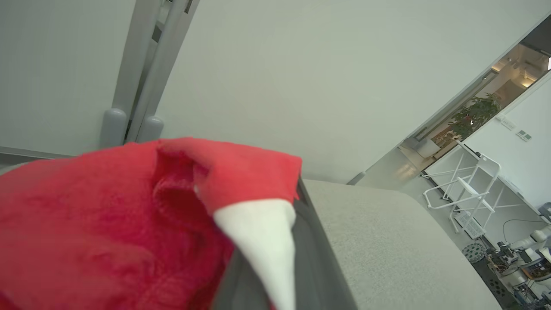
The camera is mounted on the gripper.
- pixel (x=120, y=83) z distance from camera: 0.40 meters
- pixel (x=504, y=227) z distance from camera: 2.13 meters
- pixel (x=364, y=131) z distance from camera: 0.79 meters
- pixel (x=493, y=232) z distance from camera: 2.16 meters
